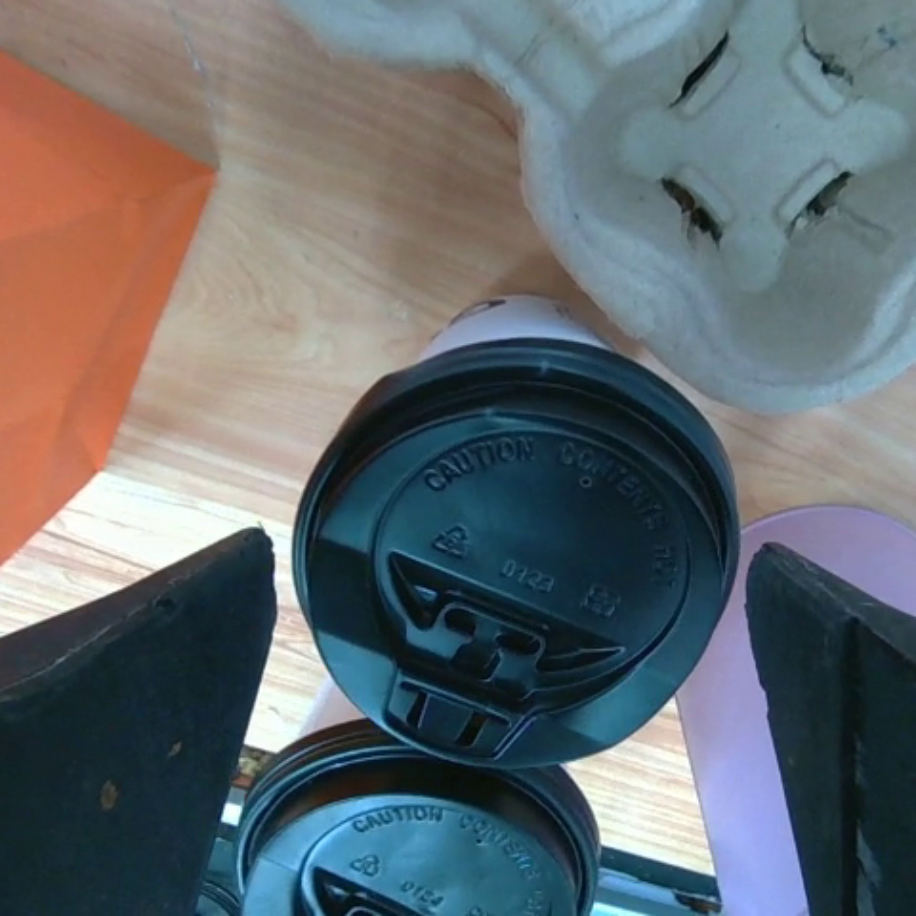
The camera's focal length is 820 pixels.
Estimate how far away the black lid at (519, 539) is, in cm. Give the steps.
Actual size ≈ 8.8 cm
Edges: (416, 746), (613, 353)
Size in the image = √((613 - 416)² + (746 - 353)²) = 440 px
Distance from the camera = focal length × actual size / size in the image = 820 × 8.8 / 440 = 16.4 cm
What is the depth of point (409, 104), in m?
0.229
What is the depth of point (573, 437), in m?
0.141
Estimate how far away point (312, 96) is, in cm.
22.8
